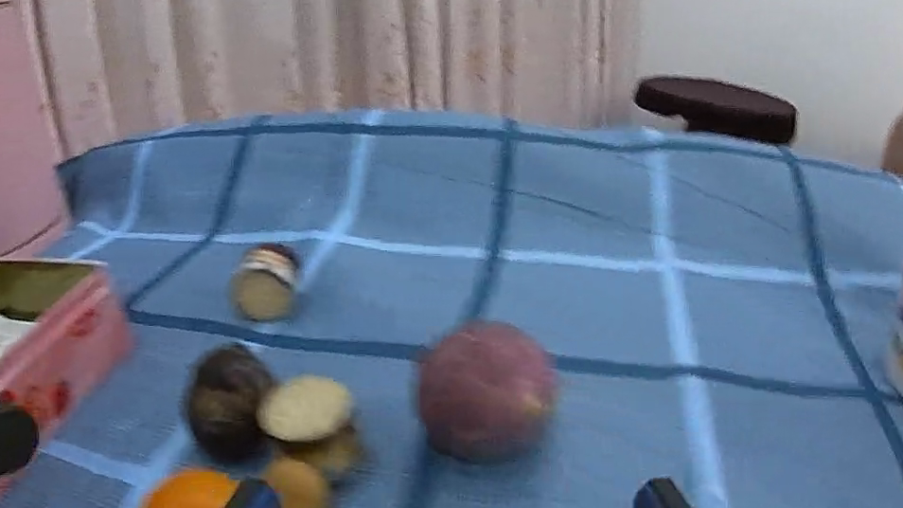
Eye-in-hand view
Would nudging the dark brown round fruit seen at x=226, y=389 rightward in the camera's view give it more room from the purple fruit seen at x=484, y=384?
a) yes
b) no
b)
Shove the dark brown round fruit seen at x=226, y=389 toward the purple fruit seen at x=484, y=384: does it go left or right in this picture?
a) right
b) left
a)
